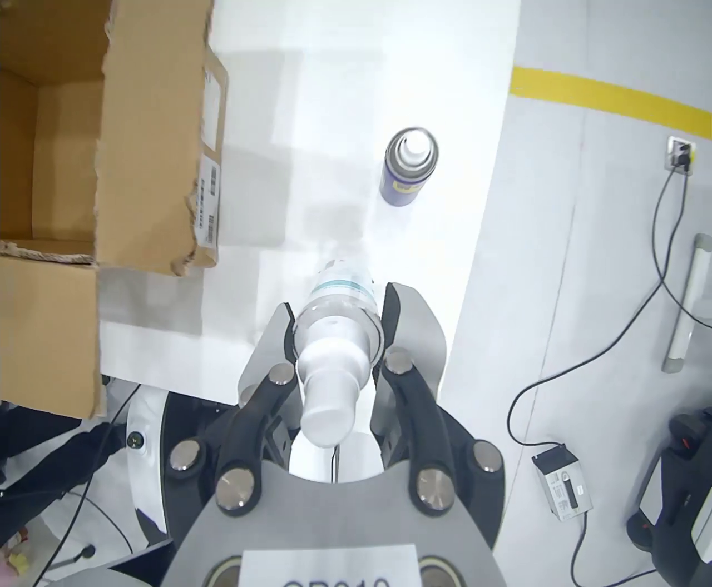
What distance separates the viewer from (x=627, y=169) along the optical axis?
81.6 centimetres

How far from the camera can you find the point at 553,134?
0.82 meters

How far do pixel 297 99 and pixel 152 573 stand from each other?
34.35 inches

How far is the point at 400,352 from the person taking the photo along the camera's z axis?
0.310 ft

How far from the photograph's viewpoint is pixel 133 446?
66.3 cm

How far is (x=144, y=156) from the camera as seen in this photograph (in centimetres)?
18.9

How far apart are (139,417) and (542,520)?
140.7 cm

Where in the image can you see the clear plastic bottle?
(334,356)

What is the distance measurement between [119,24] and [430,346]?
0.970 feet

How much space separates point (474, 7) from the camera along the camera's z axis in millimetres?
282

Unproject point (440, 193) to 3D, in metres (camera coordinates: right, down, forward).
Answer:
(0.111, -0.114, 0.314)

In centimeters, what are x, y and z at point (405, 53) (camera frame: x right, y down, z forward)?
(6.9, -27.6, 29.5)

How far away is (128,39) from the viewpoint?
0.563ft

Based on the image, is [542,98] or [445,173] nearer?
[445,173]

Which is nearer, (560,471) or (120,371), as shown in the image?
(120,371)

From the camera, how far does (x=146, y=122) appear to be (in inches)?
7.28

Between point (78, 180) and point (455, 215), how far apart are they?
49.5cm

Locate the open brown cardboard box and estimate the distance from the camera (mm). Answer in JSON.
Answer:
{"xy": [154, 138], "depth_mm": 188}

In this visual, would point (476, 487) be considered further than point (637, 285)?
No
